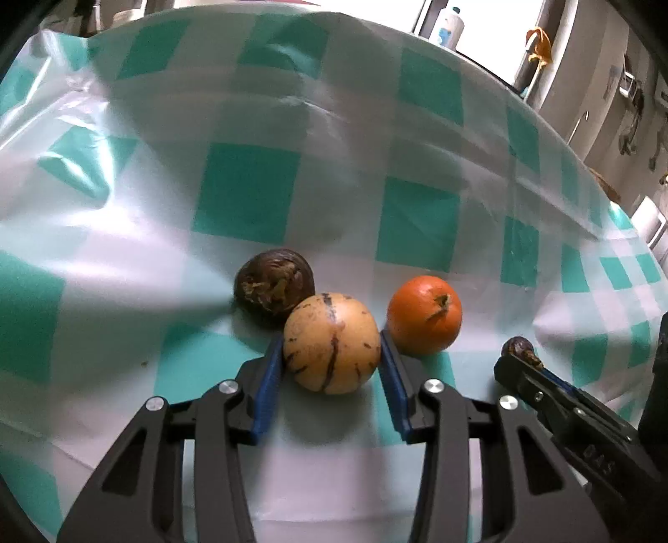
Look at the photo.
From this vantage point, how far off is point (167, 127) in mm? Answer in JSON.
Answer: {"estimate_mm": 121}
Which one is farther, camera-wise: point (505, 109) or point (292, 98)? Answer in JSON.
Answer: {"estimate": "point (505, 109)"}
Which is closest to the camera between point (231, 178) and point (491, 417)? Answer in JSON.
Answer: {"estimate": "point (491, 417)"}
what is distance of point (298, 166) to the camera
(in mm) Answer in JSON.
Answer: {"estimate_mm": 142}
